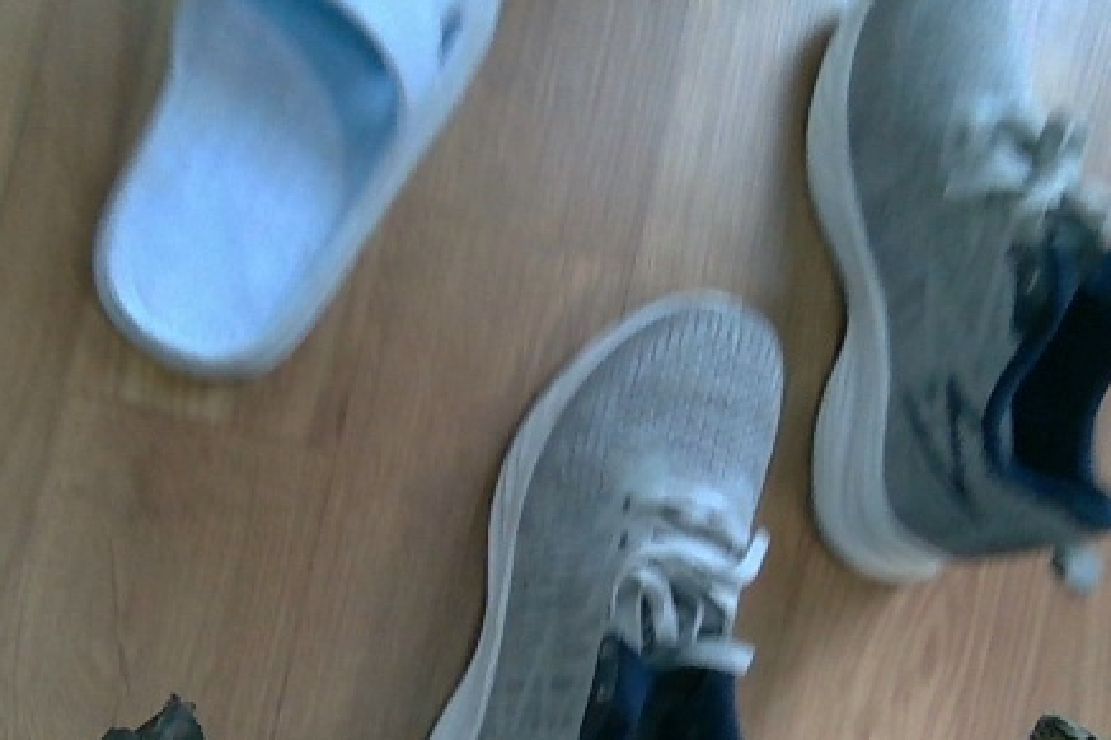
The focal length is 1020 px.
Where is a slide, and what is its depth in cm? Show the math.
Position in the image: (303, 123)
Endpoints: (166, 73), (415, 162)
Size in the image = √((415 − 166)² + (162 − 73)²) = 264 px
True size ≈ 8.6 cm
Distance = focal length × true size ÷ size in the image = 1020 × 8.6 ÷ 264 = 33.2 cm
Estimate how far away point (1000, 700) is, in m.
0.49
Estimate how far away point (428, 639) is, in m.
0.40
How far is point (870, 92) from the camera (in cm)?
38.9
